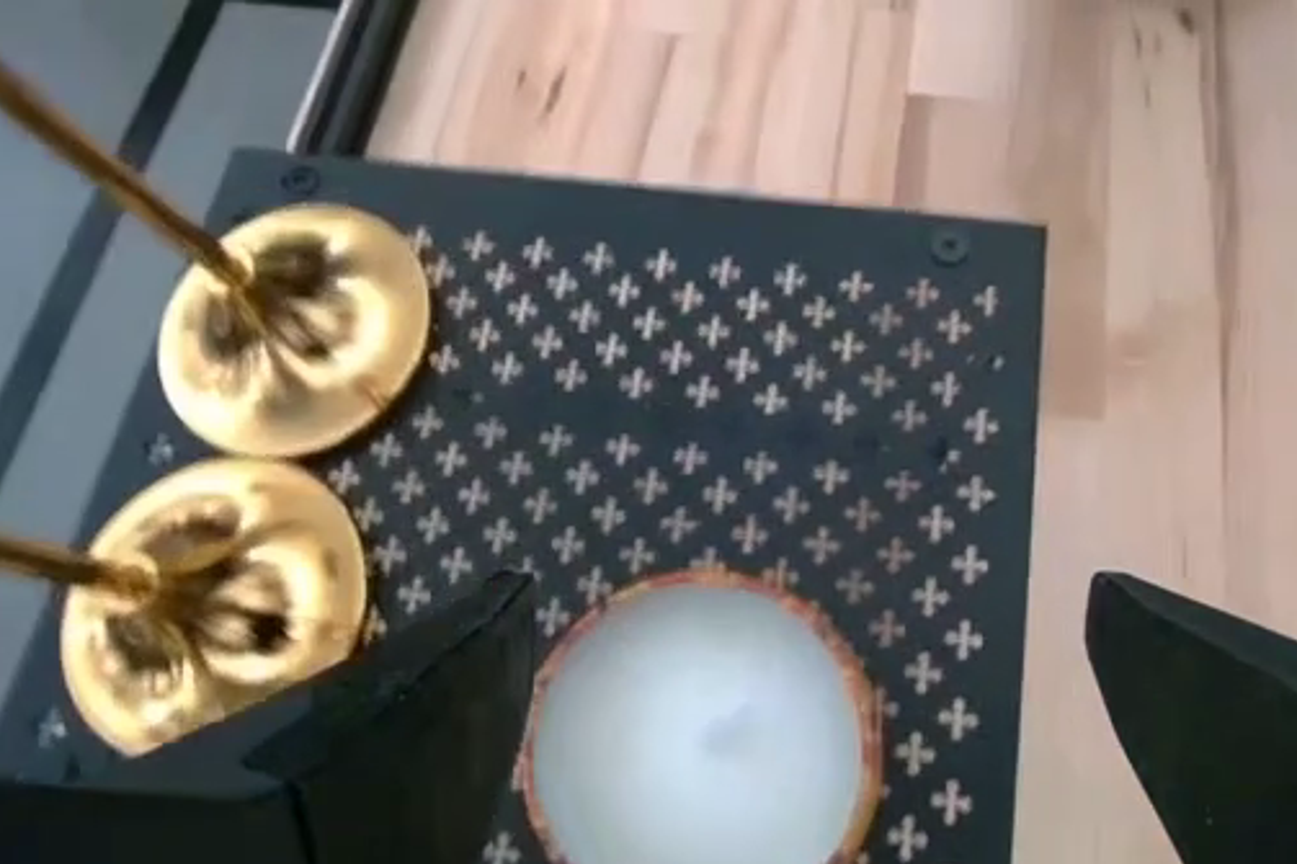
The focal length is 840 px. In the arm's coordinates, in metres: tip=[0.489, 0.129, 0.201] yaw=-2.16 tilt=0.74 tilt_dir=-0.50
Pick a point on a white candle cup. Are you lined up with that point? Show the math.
White candle cup: at (692, 749)
Spot straight below the gripper: (824, 663)
Gap right in the picture ≈ -0.022 m
Gap up in the picture ≈ -0.014 m
Picture right, in the arm's axes = (cos(yaw), sin(yaw)) = (cos(-2.16), sin(-2.16)) = (-0.556, -0.831)
Picture up, in the arm's axes = (-sin(yaw), cos(yaw)) = (0.831, -0.556)
Move = gap right × picture right + gap up × picture up = -0.022 × (-0.556, -0.831) + (-0.014) × (0.831, -0.556) = (0.001, 0.026) m
Target = tip + move = (0.489, 0.129) + (0.001, 0.026) = (0.490, 0.155) m
Length of the move = √(0.001² + 0.026²) = 0.026 m
Lined up (within 0.02 m)? 0.026 ≥ 0.02, so no
